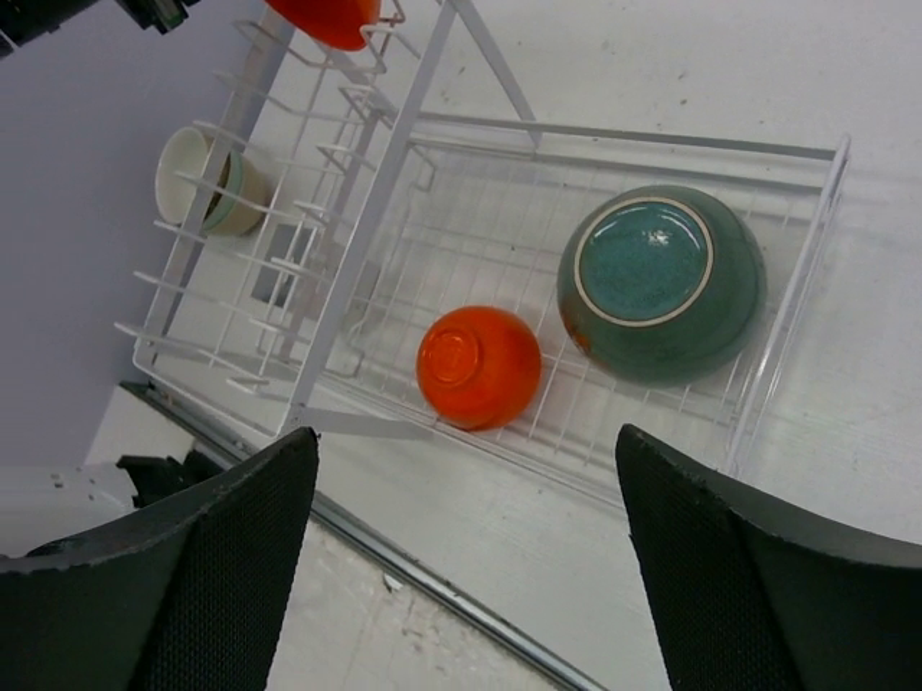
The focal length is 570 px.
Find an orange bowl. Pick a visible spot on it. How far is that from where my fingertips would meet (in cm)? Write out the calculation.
Where the fingertips would meet: at (467, 422), depth ≈ 14.9 cm
Orange bowl: at (477, 366), depth ≈ 43.7 cm
Forward = object depth − fingertip depth = 43.7 − 14.9 = 28.8 cm
Right of the fingertips ≈ 0.5 cm
Down from the fingertips ≈ -0.9 cm
Straight-line distance = √(forward² + right² + down²) = √(28.8² + 0.5² + (-0.9)²) = 28.8 cm
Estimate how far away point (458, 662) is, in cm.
49.2
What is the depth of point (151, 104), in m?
0.683
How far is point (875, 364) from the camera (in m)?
0.399
